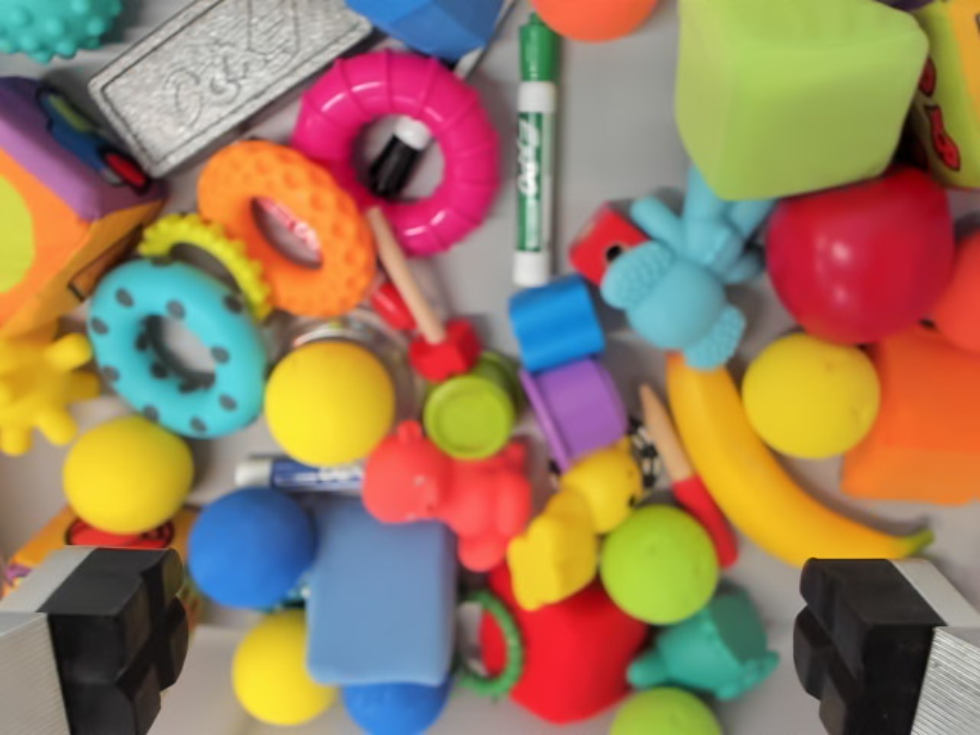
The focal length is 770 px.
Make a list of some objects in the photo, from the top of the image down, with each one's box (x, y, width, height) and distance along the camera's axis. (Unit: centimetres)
silver metal eraser: [89, 0, 283, 176], 34.7 cm
green cube: [677, 0, 251, 201], 28.8 cm
green marker: [514, 14, 46, 274], 35.5 cm
pink ring: [292, 51, 209, 205], 33.1 cm
orange ring: [198, 141, 179, 176], 33.8 cm
blue elephant toy: [602, 167, 173, 202], 35.7 cm
red apple: [767, 167, 189, 176], 32.8 cm
blue spotted ring: [87, 260, 181, 178], 36.1 cm
yellow ball: [743, 334, 137, 125], 36.4 cm
yellow ball: [265, 341, 130, 125], 36.0 cm
yellow banana: [668, 354, 265, 213], 39.4 cm
yellow ball: [63, 415, 130, 119], 38.3 cm
blue ball: [188, 488, 129, 121], 38.3 cm
blue sponge block: [306, 498, 150, 188], 40.3 cm
yellow ball: [233, 609, 104, 117], 41.9 cm
blue ball: [343, 678, 109, 57], 41.6 cm

